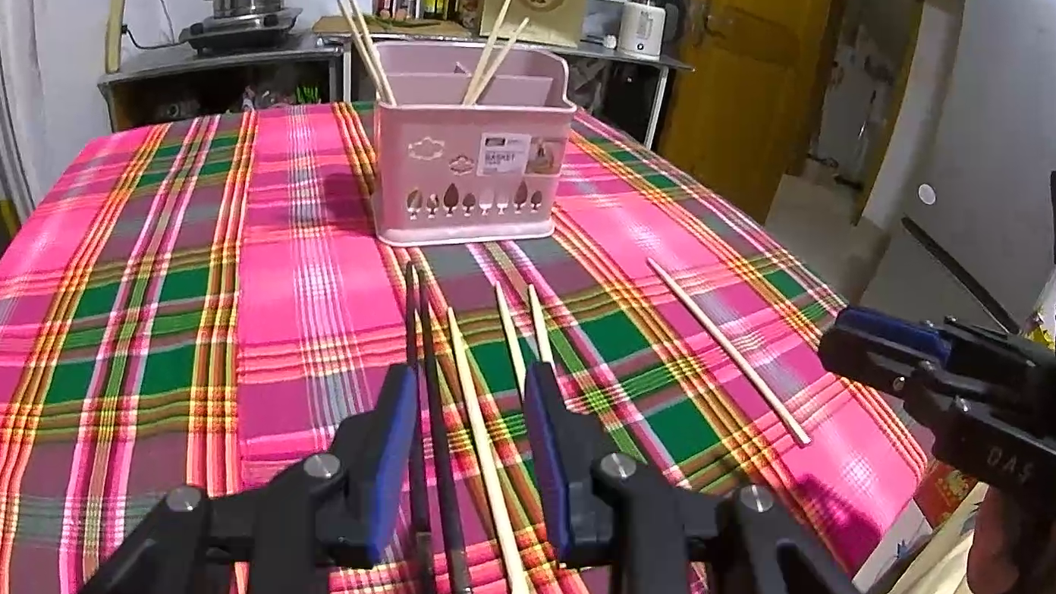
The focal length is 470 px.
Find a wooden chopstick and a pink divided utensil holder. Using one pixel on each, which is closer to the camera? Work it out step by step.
Wooden chopstick: at (517, 579), depth ~ 15.7 cm
Pink divided utensil holder: at (458, 171), depth ~ 33.5 cm
Compare the depths: 15.7 < 33.5
Answer: wooden chopstick
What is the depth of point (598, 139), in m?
0.606
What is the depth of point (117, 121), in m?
1.061
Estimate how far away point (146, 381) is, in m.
0.216
